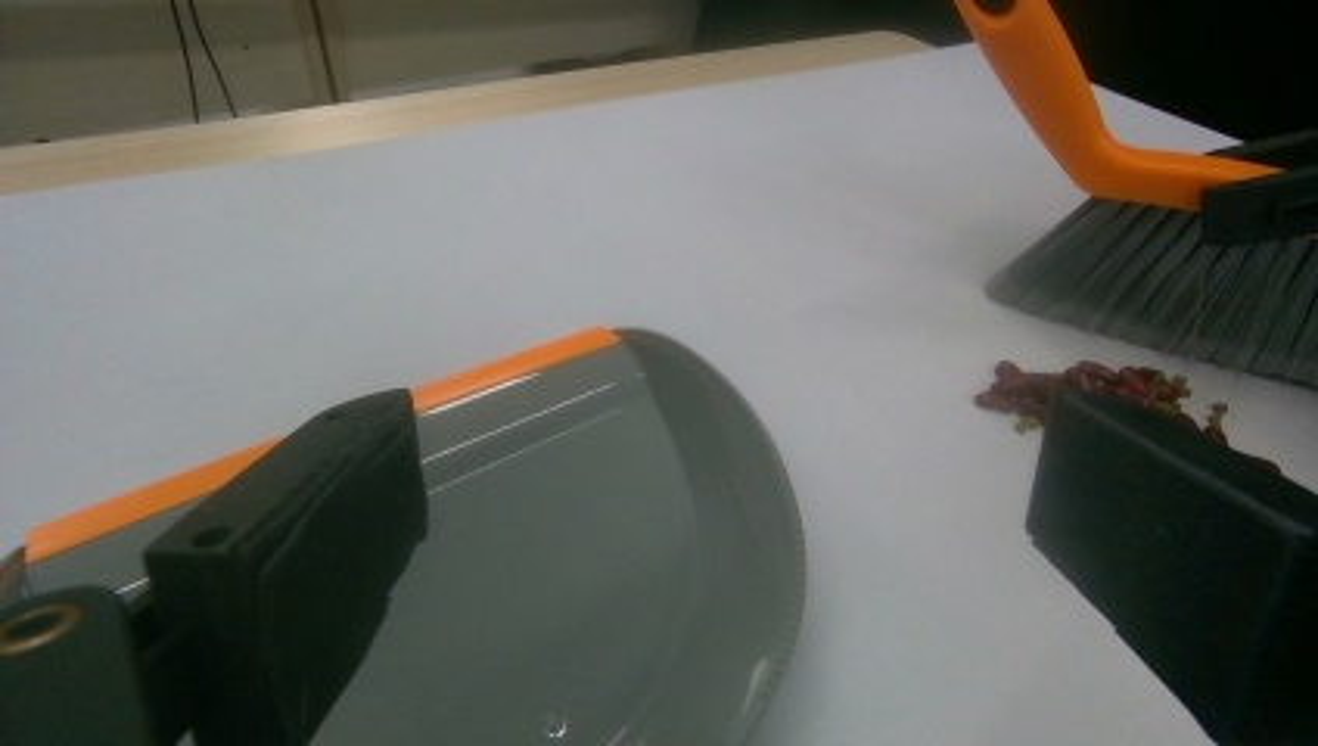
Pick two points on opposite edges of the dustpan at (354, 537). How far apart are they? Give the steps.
Real size ≈ 19.5 cm
Edges: (29, 537), (800, 537)
Size in pixels = 800 - 29 = 771 px
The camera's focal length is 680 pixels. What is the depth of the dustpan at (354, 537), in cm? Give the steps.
Depth = focal length × real size / size in pixels = 680 × 19.5 / 771 = 17.2 cm
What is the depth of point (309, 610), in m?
0.062
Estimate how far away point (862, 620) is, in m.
0.184
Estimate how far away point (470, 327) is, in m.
0.252
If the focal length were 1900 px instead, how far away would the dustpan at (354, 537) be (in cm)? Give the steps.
Depth = focal length × real size / size in pixels = 1900 × 19.5 / 771 = 48.1 cm
